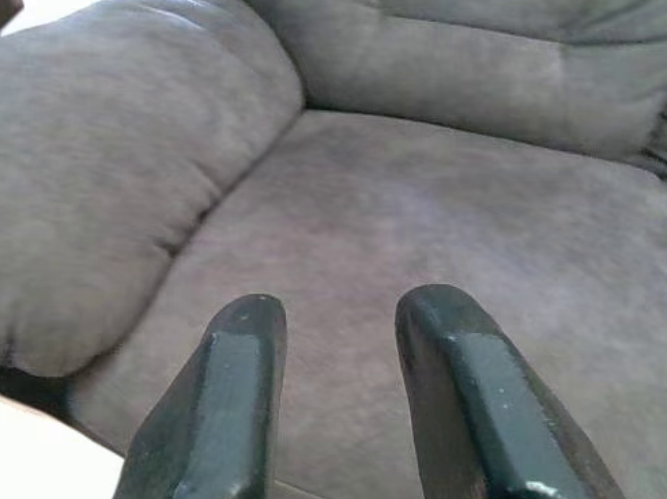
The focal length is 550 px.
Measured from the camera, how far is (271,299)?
0.10 metres

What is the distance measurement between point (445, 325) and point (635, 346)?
42.3 centimetres

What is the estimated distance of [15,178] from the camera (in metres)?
0.36

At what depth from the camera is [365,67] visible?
703 millimetres

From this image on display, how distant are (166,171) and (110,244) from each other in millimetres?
95

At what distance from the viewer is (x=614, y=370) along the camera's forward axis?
422 mm

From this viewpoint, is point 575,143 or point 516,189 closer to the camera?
point 516,189

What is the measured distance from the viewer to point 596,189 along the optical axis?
61.4 cm

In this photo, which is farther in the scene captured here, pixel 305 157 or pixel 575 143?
pixel 575 143

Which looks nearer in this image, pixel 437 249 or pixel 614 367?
pixel 614 367

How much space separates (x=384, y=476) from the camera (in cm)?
37.9

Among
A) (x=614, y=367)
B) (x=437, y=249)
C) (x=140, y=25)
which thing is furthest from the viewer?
(x=140, y=25)

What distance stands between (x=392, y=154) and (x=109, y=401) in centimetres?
39.4

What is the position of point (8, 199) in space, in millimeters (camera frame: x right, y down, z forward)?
(-219, -34, 354)

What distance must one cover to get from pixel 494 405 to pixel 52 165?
1.312 ft

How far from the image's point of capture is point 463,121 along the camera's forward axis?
0.71 metres

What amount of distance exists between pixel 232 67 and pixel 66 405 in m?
0.39

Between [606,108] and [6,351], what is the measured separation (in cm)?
68.6

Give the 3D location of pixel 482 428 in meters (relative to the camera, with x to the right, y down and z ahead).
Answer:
(0.017, 0.020, 0.063)

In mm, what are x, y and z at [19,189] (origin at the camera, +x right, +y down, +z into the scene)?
(-216, -42, 361)

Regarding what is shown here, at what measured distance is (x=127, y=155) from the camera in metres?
0.43

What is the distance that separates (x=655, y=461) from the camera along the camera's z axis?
15.27 inches

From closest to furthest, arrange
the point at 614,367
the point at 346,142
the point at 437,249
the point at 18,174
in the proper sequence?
the point at 18,174 < the point at 614,367 < the point at 437,249 < the point at 346,142
